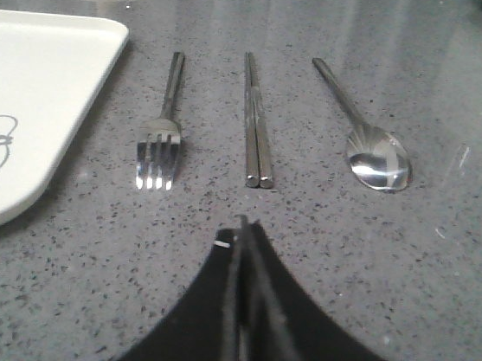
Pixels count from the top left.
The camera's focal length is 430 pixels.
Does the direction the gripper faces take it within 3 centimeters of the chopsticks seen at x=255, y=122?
Yes
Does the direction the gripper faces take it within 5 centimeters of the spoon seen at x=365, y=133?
No
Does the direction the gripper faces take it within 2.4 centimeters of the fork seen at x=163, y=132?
No
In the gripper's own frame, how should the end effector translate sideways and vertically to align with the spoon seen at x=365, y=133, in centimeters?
8.0 centimeters right, then 2.0 centimeters down
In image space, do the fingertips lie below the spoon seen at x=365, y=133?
Yes
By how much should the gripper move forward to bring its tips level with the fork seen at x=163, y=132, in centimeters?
12.6 centimeters
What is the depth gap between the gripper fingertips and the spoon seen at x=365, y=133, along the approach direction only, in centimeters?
16.3 centimeters
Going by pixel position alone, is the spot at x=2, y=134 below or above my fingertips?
Above
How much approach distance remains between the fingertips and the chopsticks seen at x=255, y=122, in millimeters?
166 millimeters
